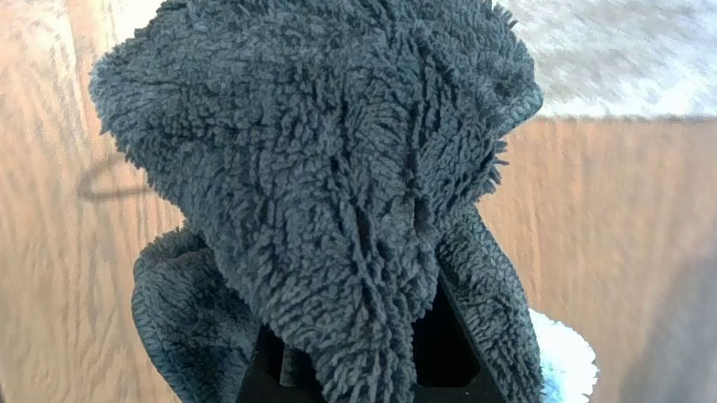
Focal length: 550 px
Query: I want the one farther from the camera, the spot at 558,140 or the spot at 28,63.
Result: The spot at 558,140
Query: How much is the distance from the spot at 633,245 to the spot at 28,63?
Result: 491 mm
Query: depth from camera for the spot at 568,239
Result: 473 mm
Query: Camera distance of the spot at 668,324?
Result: 517 mm
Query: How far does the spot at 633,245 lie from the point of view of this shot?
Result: 483 mm
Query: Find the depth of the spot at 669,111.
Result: 439 mm
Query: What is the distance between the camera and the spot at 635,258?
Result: 488 mm
